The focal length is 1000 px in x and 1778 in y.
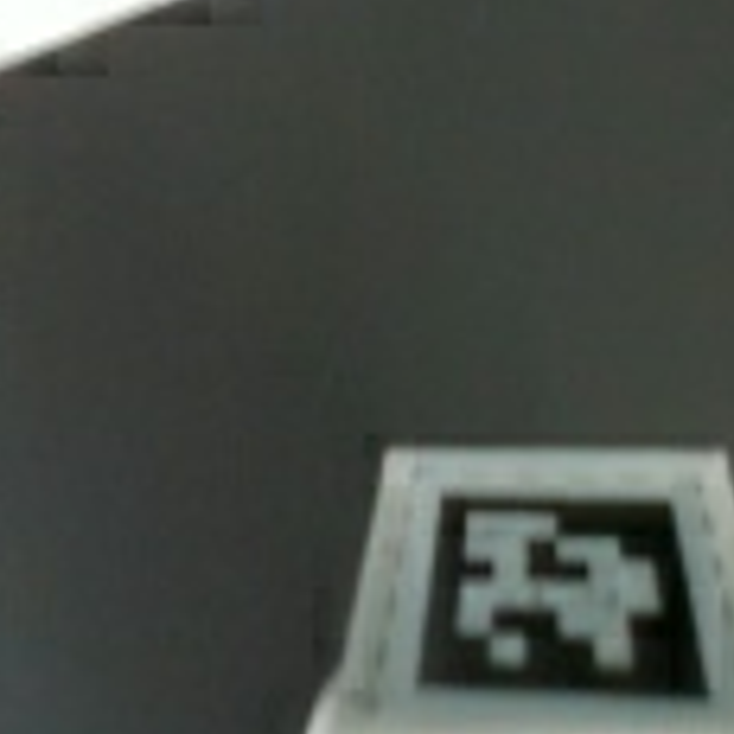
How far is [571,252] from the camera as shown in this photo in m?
0.211

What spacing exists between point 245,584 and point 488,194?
72 millimetres

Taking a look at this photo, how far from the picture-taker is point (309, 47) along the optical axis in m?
0.211

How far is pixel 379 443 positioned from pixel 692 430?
0.224ft

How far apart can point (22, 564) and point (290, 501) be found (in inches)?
2.33

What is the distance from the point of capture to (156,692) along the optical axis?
23.3 cm

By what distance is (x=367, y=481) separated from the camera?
0.728 feet

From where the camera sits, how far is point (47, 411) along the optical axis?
22.7 cm

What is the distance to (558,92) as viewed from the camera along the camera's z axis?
0.207 meters

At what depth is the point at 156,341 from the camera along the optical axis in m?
0.222

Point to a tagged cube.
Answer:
(571,705)

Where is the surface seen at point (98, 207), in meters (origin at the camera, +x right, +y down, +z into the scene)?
(-0.056, -0.019, 0.220)

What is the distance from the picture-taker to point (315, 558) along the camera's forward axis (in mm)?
226

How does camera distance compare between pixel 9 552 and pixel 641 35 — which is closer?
pixel 641 35

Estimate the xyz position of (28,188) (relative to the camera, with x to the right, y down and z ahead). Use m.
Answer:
(-0.070, -0.021, 0.220)

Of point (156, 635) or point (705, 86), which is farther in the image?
point (156, 635)

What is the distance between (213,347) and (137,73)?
0.036m
